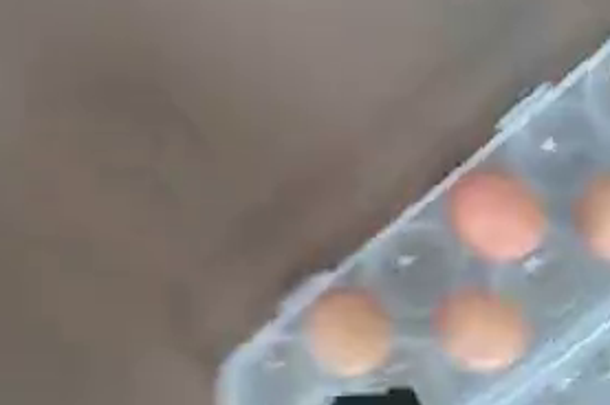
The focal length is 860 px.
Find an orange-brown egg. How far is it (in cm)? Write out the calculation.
Location: (349, 331)
Endpoints: (328, 290), (369, 373)
Size in pixels = sqrt((369 - 328)^2 + (373 - 290)^2) = 93 px
Actual size: about 4.6 cm
Distance = focal length * actual size / size in pixels = 860 * 4.6 / 93 = 42.5 cm
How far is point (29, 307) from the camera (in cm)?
48.6
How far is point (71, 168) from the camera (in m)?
0.462
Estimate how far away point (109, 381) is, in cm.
49.8
